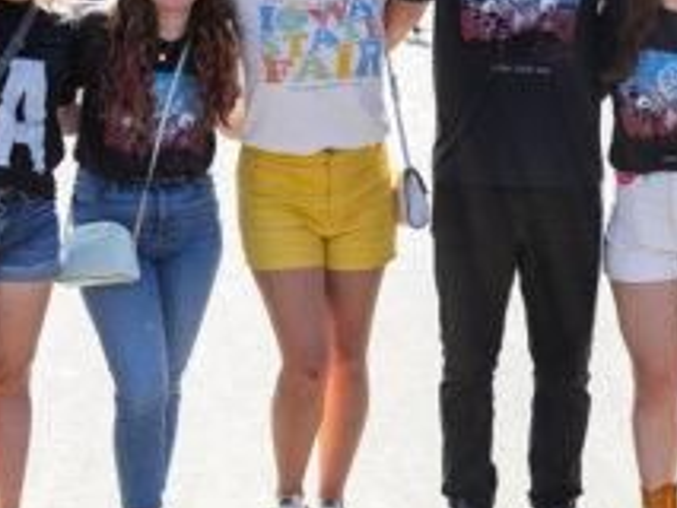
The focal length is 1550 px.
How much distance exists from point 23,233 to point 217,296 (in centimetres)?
352

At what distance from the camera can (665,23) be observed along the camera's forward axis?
399 centimetres

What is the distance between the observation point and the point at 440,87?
13.7 ft

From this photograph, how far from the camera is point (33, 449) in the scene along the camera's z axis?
508cm

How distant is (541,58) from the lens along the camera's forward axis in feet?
13.1

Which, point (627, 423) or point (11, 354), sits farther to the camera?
point (627, 423)

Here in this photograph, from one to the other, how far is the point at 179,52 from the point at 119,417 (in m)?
0.98

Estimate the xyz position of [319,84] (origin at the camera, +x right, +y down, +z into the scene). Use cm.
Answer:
(-5, -45, 408)

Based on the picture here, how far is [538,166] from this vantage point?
401cm

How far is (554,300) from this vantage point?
13.7ft

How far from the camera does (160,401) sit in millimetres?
4067

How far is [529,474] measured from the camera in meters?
4.64

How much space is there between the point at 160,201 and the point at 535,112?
1.00 m

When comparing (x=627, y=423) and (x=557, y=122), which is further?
(x=627, y=423)

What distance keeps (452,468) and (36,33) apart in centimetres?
160

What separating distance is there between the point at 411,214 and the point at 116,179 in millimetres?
782

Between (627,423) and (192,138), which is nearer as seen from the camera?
(192,138)

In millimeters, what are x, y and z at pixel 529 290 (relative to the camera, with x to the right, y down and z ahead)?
(506, 94, 4227)

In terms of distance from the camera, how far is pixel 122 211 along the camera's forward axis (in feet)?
13.2

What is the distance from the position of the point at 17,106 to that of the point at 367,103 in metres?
0.93

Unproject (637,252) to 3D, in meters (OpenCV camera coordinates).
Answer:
(0.76, -0.01, 4.06)
